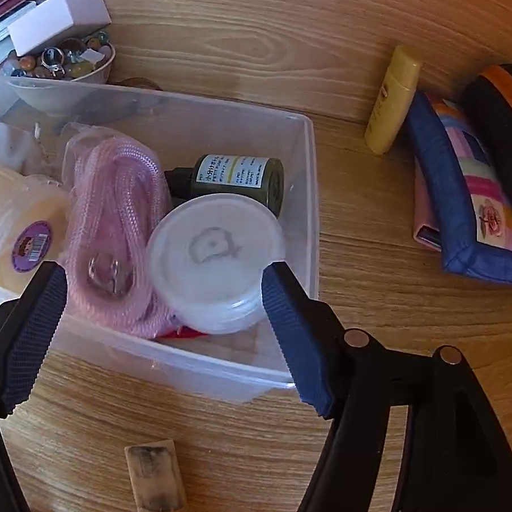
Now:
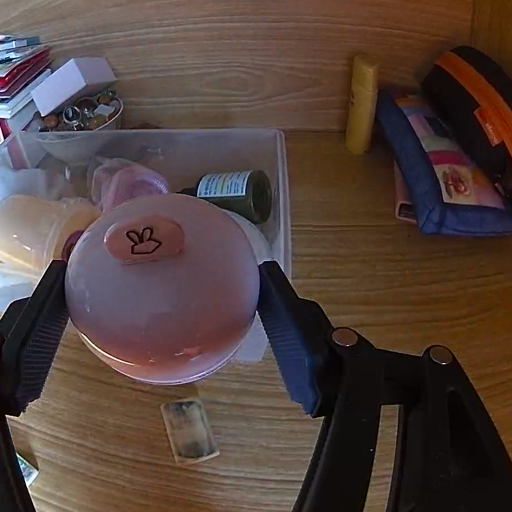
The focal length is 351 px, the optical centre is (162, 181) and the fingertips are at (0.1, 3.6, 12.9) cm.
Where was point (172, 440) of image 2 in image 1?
[135, 489]
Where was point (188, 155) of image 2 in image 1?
[186, 124]
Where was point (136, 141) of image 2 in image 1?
[125, 97]
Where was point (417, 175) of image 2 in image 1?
[452, 204]
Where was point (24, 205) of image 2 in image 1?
out of view
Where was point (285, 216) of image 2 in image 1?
[313, 226]
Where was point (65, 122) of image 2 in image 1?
[44, 66]
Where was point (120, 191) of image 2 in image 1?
[100, 170]
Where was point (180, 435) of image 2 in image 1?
[145, 485]
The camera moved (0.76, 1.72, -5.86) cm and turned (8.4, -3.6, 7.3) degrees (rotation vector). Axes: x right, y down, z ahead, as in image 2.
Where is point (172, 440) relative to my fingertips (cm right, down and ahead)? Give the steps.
In image 1: (135, 489)
Lens distortion: too large to triangulate
Estimated depth ≈ 15.1 cm
Right of the camera ≈ 0.5 cm
Down from the camera ≈ 14.0 cm
From the fingertips = (right, down, depth) - fingertips = (0.5, 14.0, 15.1) - (0.1, 3.6, 12.9) = (0.4, 10.4, 2.2) cm
Would the fingertips close on that exact spot? no
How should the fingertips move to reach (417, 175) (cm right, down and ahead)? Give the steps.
In image 1: (452, 204)
Lens distortion: too large to triangulate
Estimated depth ≈ 21.9 cm
Right of the camera ≈ 19.8 cm
Down from the camera ≈ -0.4 cm
From the fingertips = (right, down, depth) - fingertips = (19.8, -0.4, 21.9) - (0.1, 3.6, 12.9) = (19.7, -4.0, 9.0) cm
Would the fingertips close on that exact spot? no
